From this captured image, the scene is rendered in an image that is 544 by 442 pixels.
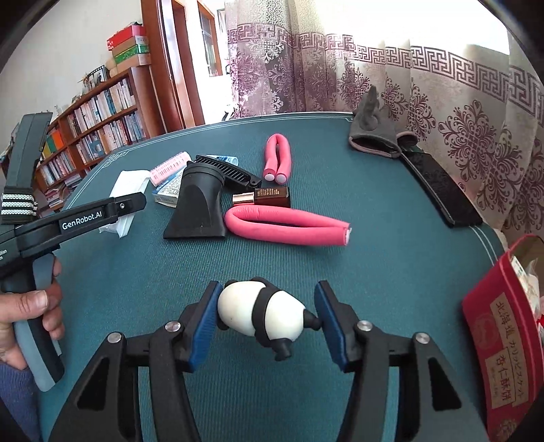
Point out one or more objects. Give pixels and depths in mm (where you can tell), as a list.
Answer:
- black dryer nozzle (201,207): 195 mm
- red box (503,337)
- grey glove (374,133): 290 mm
- long black case (439,190): 205 mm
- small panda toy (262,315): 93 mm
- lipstick (269,198): 206 mm

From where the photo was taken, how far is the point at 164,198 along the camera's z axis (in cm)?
23.9

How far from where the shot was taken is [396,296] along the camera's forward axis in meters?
0.137

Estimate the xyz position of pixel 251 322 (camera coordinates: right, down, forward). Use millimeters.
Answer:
(-8, 44, 95)

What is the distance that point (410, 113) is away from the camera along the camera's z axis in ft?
0.978

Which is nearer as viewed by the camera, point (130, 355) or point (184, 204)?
point (130, 355)

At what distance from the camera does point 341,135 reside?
1.111 feet

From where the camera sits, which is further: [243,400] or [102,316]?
[102,316]

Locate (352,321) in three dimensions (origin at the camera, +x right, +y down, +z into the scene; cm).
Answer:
(3.7, 3.8, 7.9)

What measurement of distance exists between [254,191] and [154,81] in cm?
144.1

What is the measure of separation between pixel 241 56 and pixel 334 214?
454 mm

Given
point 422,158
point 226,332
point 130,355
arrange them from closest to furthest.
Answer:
point 130,355 < point 226,332 < point 422,158

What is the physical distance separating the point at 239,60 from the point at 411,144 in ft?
1.388

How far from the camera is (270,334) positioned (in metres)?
0.090

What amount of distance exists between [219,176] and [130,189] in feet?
0.328

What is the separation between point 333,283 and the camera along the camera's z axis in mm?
155

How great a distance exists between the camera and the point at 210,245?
0.196 meters

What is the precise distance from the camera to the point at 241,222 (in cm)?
19.1
